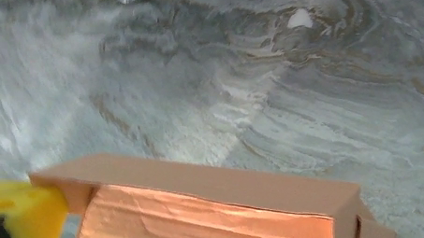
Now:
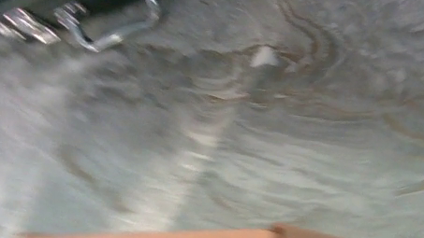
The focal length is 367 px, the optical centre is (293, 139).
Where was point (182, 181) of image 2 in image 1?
[215, 130]
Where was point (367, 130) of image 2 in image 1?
[396, 92]
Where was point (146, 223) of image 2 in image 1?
hidden
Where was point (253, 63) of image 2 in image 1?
[289, 24]
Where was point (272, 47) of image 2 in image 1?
[309, 10]
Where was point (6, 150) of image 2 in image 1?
[35, 94]
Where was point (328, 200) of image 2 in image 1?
[356, 153]
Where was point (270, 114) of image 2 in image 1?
[303, 72]
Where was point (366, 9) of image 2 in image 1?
out of view
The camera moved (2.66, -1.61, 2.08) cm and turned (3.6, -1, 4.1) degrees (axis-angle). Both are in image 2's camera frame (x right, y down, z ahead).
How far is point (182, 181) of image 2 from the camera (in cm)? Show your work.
In image 1: (215, 130)
Lens distortion: small
Corrected for the turn = (215, 130) rotated by (-3.6, 1, -4.1) degrees = (222, 158)
Shift in x = 222 - 182 = 40 px
Pixels from centre = 222 - 293 = -71 px
Depth = (focal length × move right - pixels from centre × move ahead) / shift = (367 × 2.66 - (-71) × 2.08) / 40 = (976.22 - (-147.68)) / 40 = 1123.9 / 40 = 28.1 cm
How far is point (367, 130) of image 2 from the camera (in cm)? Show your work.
In image 1: (396, 92)
Lens distortion: small
Corrected for the turn = (396, 92) rotated by (-3.6, 1, -4.1) degrees = (399, 108)
Shift in x = 399 - 367 = 32 px
Pixels from centre = 399 - 293 = 106 px
Depth = (focal length × move right - pixels from centre × move ahead) / shift = (367 × 2.66 - 106 × 2.08) / 32 = (976.22 - 220.48) / 32 = 755.74 / 32 = 23.6 cm
